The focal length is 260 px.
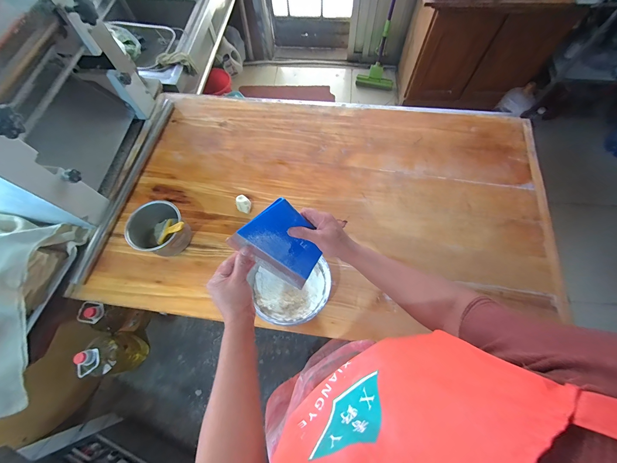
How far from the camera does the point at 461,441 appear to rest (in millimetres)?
201

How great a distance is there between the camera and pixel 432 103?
185.0 cm

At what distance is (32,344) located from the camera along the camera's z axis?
647mm

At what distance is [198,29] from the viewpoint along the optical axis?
1.233 meters

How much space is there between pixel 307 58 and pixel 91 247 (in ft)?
8.212

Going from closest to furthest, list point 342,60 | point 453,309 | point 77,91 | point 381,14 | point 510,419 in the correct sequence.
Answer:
1. point 510,419
2. point 453,309
3. point 77,91
4. point 381,14
5. point 342,60

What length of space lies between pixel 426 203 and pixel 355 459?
2.219 feet

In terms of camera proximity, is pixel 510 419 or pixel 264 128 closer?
pixel 510 419

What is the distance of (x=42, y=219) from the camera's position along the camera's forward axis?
0.747 m

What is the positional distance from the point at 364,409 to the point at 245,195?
0.637 m

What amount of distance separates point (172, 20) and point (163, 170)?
1.173 meters

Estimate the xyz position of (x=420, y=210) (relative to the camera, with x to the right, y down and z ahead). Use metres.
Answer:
(0.327, -0.060, 0.757)

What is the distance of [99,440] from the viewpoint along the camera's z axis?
1.046 m

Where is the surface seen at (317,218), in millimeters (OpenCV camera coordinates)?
(17, -25, 494)

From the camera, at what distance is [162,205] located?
2.224ft

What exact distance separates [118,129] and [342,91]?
1.794 metres

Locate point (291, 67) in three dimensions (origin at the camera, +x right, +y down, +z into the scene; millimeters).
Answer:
(-145, -1407, 2241)

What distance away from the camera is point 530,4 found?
1.347m

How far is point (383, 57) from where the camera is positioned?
2042 millimetres

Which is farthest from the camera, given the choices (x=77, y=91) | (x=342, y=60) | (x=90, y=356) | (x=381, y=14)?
(x=342, y=60)

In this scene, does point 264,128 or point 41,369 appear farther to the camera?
point 41,369

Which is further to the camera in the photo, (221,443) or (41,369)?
(41,369)

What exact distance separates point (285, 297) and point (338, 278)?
15.0cm
